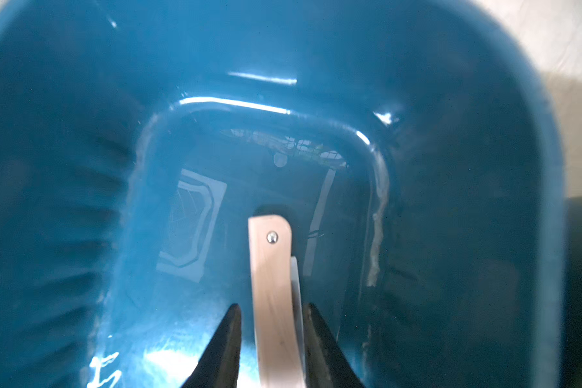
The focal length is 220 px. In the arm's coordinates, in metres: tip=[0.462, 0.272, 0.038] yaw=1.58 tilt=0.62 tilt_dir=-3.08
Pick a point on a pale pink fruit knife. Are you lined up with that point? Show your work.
Pale pink fruit knife: at (271, 285)
Going straight down, the gripper lands at: (271, 318)
Gap right in the image ≈ 0.001 m
Gap up in the image ≈ 0.014 m
Image right, in the arm's axes = (cos(yaw), sin(yaw)) = (cos(1.58), sin(1.58)) = (-0.009, 1.000)
Image up, in the arm's axes = (-sin(yaw), cos(yaw)) = (-1.000, -0.009)
Move = gap right * image right + gap up * image up = 0.001 * (-0.009, 1.000) + 0.014 * (-1.000, -0.009) = (-0.014, 0.001) m
Target = tip + move = (0.462, 0.272) + (-0.014, 0.001) = (0.448, 0.273) m
Length of the move = sqrt((-0.014)^2 + 0.001^2) = 0.014 m
Lined up (within 0.02 m)? 0.014 < 0.02, so yes
